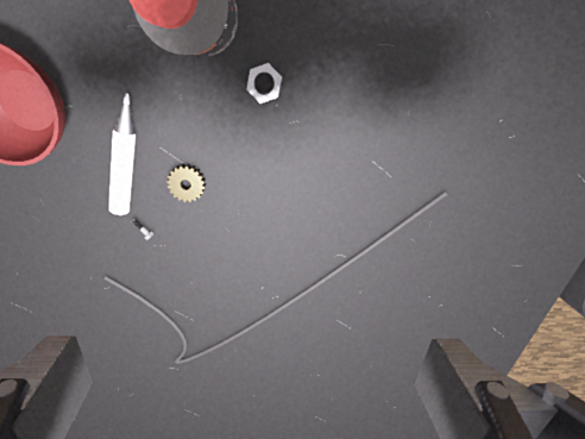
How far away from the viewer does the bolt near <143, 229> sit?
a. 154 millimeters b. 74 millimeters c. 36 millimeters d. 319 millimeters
d
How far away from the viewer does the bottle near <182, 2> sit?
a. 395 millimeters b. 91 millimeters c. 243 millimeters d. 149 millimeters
d
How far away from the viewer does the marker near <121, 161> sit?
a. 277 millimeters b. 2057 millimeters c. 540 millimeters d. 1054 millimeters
a
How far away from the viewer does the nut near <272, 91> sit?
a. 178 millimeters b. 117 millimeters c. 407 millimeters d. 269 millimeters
d
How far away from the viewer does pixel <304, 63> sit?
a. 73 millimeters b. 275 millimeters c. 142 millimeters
b
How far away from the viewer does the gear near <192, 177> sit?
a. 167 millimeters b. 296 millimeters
b
